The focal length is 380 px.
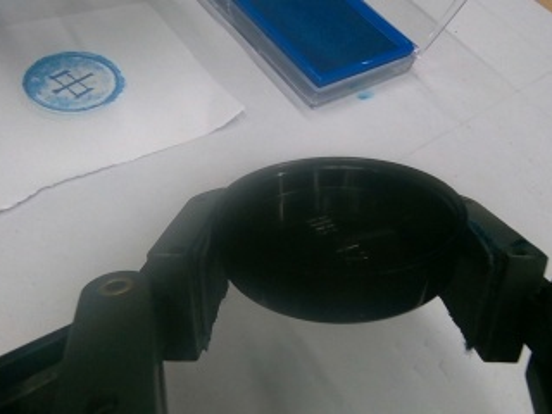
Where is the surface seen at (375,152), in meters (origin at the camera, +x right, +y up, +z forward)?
(0.052, 0.029, 0.195)

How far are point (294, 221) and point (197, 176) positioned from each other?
0.092 meters

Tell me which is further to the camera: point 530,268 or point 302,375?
point 302,375

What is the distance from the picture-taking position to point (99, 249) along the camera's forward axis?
0.141 metres

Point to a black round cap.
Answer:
[337,238]

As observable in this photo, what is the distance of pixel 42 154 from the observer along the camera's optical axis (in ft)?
0.521

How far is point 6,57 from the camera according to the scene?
0.601ft

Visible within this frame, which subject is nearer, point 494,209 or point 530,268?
point 530,268

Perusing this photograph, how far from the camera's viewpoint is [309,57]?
203mm

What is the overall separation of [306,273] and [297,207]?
0.022 m

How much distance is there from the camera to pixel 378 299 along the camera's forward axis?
0.072 meters

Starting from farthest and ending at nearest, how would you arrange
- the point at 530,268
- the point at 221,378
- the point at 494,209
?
the point at 494,209 → the point at 221,378 → the point at 530,268

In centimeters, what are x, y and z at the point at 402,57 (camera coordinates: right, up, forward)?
(7.7, 9.1, 22.4)

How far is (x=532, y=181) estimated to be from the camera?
0.207 metres

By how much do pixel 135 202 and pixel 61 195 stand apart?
2.7 cm

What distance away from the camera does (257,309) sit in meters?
0.139

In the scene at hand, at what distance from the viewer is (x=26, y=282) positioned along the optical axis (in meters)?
0.131

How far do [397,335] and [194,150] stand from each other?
0.118m
